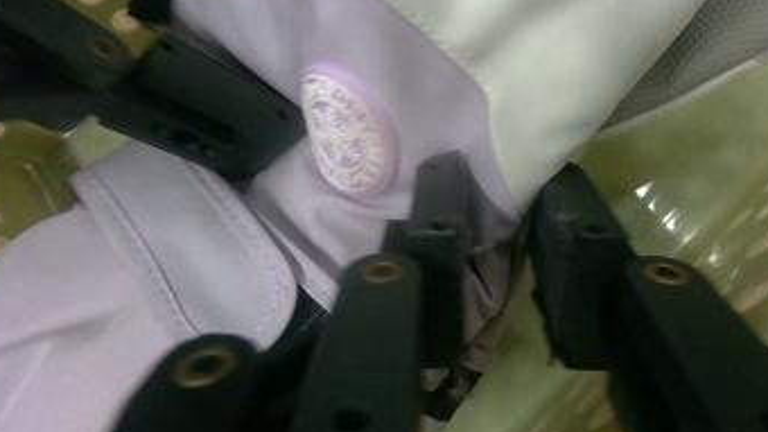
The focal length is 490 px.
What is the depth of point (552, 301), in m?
0.078
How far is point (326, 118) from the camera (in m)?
0.092
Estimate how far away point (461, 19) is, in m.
0.081
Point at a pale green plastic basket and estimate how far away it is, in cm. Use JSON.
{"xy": [764, 186], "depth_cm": 14.9}
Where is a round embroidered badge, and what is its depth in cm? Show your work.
Position in the image: (348, 134)
Endpoints: (332, 70), (366, 192)
Apparent size = √((366 − 332)² + (192 − 70)²) = 127 px
True size ≈ 2.4 cm
Depth = focal length × true size / apparent size = 490 × 2.4 / 127 = 9.3 cm
